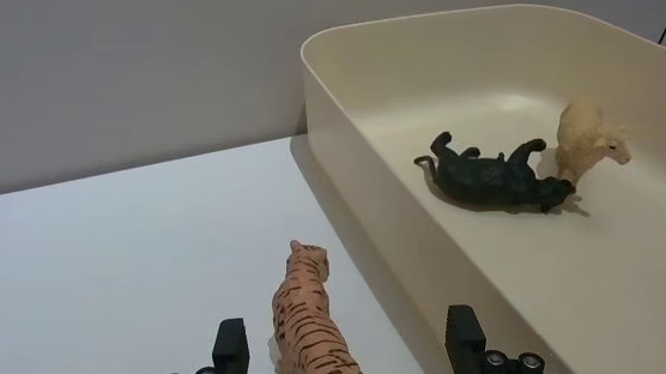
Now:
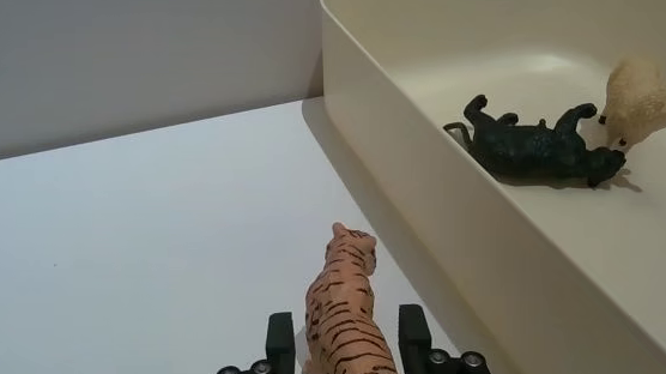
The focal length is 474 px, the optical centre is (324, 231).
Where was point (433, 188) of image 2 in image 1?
[388, 213]
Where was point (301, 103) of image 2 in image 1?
[289, 140]
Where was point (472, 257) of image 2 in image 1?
[421, 271]
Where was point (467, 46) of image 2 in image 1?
[438, 88]
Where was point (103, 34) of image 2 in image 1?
[114, 84]
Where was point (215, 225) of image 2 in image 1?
[206, 247]
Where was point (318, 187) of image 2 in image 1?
[299, 214]
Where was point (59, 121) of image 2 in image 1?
[75, 158]
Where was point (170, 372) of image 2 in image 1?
[163, 370]
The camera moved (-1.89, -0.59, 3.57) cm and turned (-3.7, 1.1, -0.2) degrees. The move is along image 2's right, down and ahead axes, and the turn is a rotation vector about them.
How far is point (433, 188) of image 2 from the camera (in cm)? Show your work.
In image 1: (388, 213)
Lens distortion: small
With the camera's turn undone = (388, 213) rotated by (3.7, -1.1, 0.2) degrees = (379, 183)
Disparity in x = 379 - 433 = -54 px
Pixels from centre = 379 - 324 = 55 px
Depth = (focal length * move right - pixels from centre * move ahead) / disparity = (474 * (-1.89) - 55 * 3.57) / (-54) = (-895.86 - 196.35) / (-54) = -1092.21 / (-54) = 20.2 cm
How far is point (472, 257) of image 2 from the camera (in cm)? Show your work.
In image 1: (421, 271)
Lens distortion: small
With the camera's turn undone = (421, 271) rotated by (3.7, -1.1, 0.2) degrees = (411, 241)
Disparity in x = 411 - 472 = -61 px
Pixels from centre = 411 - 324 = 87 px
Depth = (focal length * move right - pixels from centre * move ahead) / disparity = (474 * (-1.89) - 87 * 3.57) / (-61) = (-895.86 - 310.59) / (-61) = -1206.45 / (-61) = 19.8 cm
